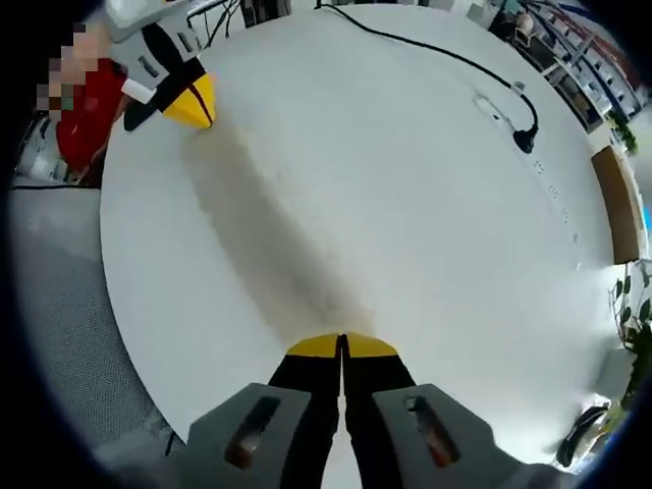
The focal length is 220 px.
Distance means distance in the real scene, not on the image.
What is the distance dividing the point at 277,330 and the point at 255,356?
32 mm

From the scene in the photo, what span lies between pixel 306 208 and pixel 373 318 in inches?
4.10

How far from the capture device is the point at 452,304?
15.9 centimetres

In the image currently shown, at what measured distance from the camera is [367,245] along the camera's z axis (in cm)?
17.0

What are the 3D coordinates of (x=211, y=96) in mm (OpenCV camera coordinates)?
(-114, -129, 140)

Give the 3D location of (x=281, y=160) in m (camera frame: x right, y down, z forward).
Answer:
(-0.051, -0.073, 0.187)

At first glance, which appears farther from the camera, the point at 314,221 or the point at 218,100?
the point at 218,100

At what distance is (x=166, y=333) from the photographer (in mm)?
151

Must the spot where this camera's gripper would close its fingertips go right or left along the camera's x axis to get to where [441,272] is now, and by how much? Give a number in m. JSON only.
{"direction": "right", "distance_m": 0.077}

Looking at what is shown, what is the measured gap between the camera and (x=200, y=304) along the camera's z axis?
0.159 metres

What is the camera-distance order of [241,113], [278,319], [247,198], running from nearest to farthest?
[278,319]
[247,198]
[241,113]

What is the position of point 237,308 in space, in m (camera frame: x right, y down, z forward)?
(-0.081, 0.058, 0.159)

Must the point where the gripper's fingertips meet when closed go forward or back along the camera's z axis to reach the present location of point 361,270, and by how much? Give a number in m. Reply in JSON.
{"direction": "forward", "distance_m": 0.038}

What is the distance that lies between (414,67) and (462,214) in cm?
23.3

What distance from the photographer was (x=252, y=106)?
0.673 ft

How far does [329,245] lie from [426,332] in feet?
0.356

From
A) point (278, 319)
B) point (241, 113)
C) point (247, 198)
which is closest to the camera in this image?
point (278, 319)

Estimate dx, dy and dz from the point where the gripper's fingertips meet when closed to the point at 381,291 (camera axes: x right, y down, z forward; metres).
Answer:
(0.024, -0.014, 0.035)

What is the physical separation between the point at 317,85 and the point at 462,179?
19.7 cm

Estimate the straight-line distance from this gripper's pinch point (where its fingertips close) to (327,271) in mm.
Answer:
52

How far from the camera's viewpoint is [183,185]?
0.184m

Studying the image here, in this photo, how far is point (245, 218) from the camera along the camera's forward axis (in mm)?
175

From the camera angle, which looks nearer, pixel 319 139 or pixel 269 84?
pixel 319 139

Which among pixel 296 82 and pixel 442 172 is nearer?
pixel 442 172

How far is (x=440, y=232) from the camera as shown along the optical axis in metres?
0.173

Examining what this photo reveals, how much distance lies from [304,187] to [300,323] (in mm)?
112

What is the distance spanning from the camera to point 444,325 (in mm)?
155
